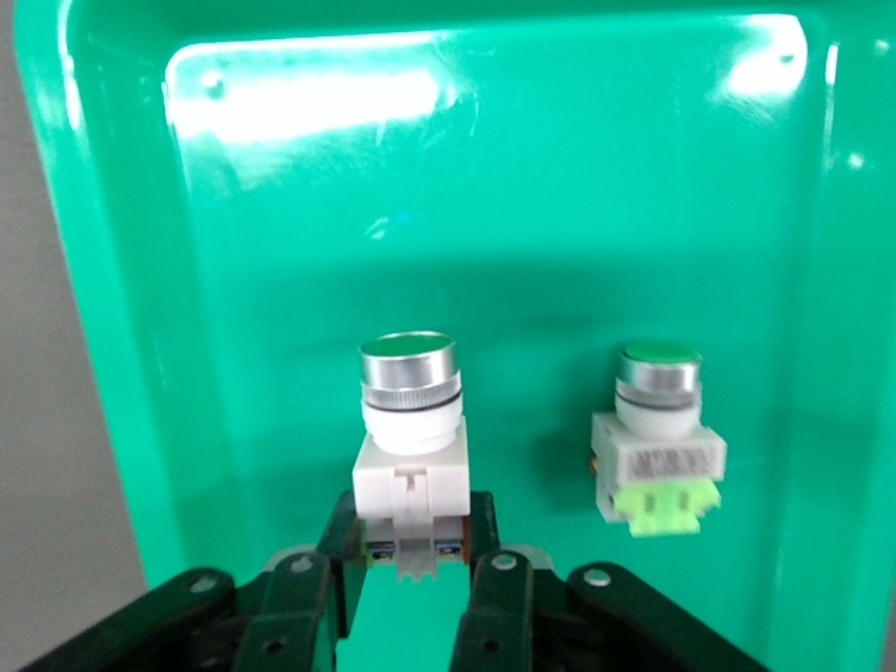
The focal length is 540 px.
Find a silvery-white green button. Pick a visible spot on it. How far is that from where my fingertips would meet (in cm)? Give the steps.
Where the fingertips would meet: at (418, 547), depth ≈ 16.4 cm
Silvery-white green button: at (409, 367), depth ≈ 13.9 cm
Forward = object depth - fingertip depth = 13.9 - 16.4 = -2.5 cm
Right of the fingertips ≈ -0.1 cm
Down from the fingertips ≈ -5.6 cm
Distance = √(forward² + right² + down²) = √((-2.5)² + (-0.1)² + (-5.6)²) = 6.1 cm
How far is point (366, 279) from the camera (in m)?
0.188
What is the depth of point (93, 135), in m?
0.146
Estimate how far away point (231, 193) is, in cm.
17.8
